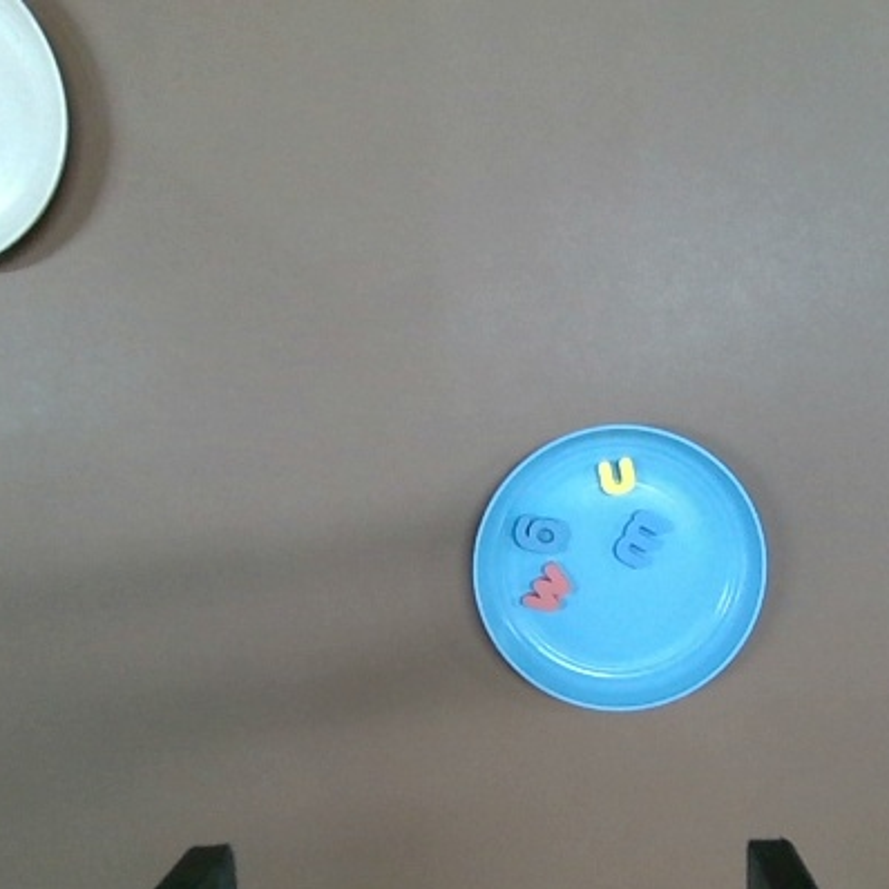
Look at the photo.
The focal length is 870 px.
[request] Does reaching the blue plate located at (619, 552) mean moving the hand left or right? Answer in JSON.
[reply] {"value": "right"}
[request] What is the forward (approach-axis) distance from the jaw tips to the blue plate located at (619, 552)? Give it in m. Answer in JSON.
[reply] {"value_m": 0.435}
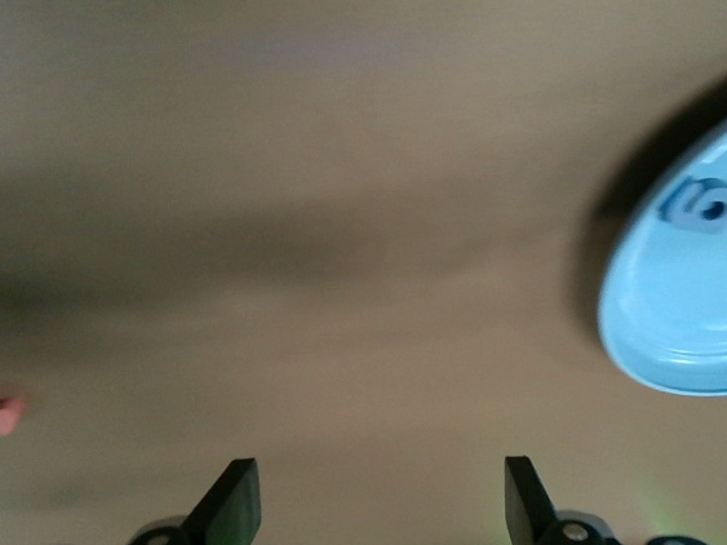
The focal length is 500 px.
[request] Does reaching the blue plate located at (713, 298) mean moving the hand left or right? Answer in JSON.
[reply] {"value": "right"}
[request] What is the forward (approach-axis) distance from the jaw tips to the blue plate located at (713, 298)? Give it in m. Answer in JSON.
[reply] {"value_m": 0.105}
